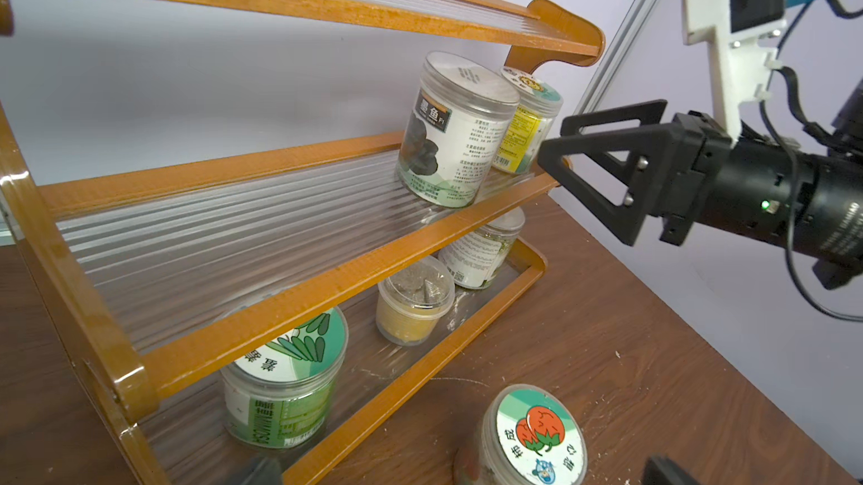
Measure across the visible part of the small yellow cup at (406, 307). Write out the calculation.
Actual size ≈ 8.9 cm
Edge pixels: (377, 325), (453, 280)
Apparent size = √((453 - 377)² + (325 - 280)²) = 88 px
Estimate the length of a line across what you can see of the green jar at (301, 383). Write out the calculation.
Actual size ≈ 9.5 cm
Edge pixels: (229, 423), (343, 361)
Apparent size = √((343 - 229)² + (423 - 361)²) = 130 px
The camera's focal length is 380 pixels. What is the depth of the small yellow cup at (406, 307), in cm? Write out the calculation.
Distance = focal length · actual size / apparent size = 380 · 8.9 / 88 = 38.4 cm
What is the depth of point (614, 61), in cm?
74.3
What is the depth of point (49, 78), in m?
0.32
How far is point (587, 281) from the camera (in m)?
0.62
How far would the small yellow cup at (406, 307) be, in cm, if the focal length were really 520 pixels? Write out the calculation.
Distance = focal length · actual size / apparent size = 520 · 8.9 / 88 = 52.6 cm
